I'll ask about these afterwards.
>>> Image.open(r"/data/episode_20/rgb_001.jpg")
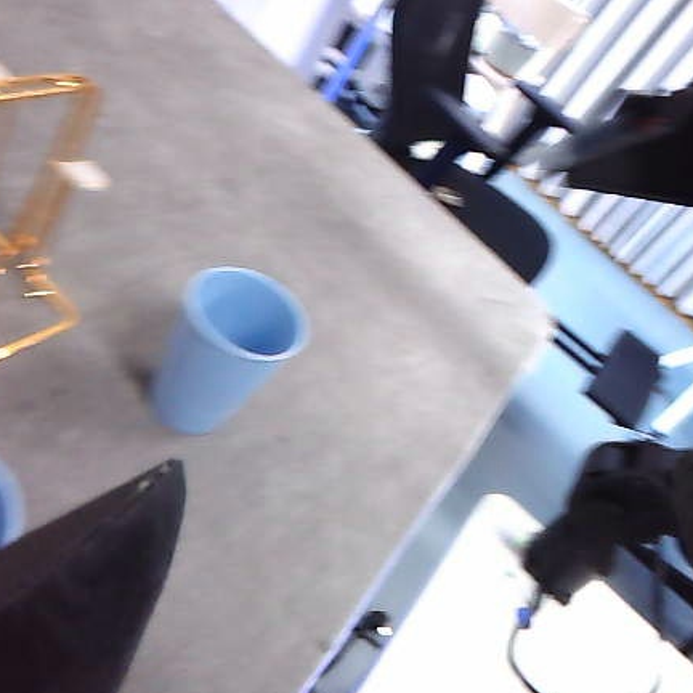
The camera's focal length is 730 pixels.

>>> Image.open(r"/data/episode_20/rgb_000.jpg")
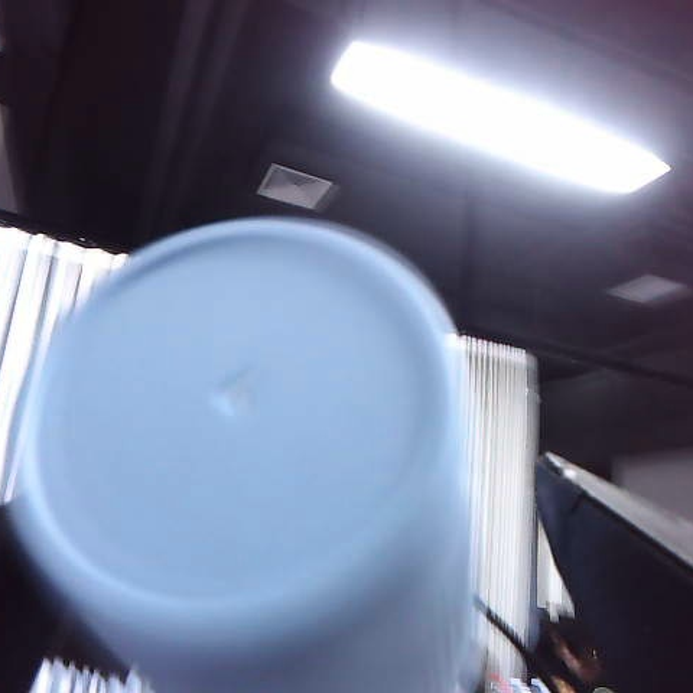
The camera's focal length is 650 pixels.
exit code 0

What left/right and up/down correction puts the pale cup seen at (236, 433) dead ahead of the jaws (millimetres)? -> Left: 11 millimeters and up: 31 millimeters
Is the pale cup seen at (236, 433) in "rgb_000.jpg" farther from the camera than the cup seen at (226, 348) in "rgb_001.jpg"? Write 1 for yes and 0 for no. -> 0
